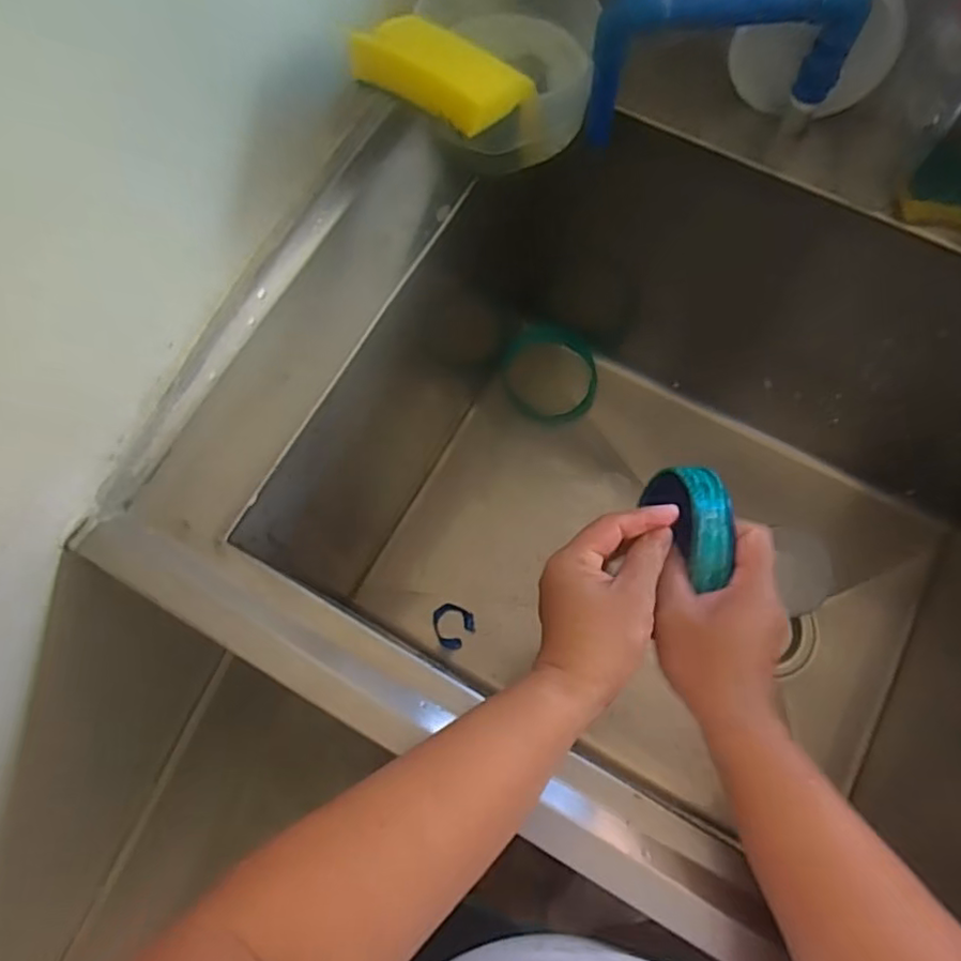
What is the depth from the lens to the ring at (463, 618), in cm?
79.2
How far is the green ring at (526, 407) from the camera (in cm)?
90.4
